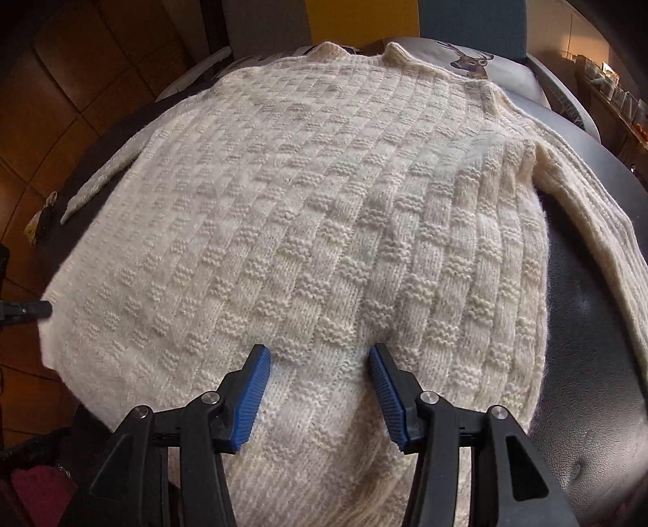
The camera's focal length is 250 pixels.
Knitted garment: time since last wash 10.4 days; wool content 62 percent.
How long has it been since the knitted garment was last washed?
10.4 days

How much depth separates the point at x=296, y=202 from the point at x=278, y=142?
3.1 centimetres.

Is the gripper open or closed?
It is open.

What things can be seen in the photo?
A cream knit sweater on a dark rounded leather-like surface, a cushion with a deer's head on it, brown floor tiles, and a black gripper with blue pads.

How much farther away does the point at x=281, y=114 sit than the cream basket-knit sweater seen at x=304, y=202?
5.1 centimetres.

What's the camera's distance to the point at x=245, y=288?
14.2 centimetres.

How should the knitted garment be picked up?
Gently, without snagging or stretching the knit.

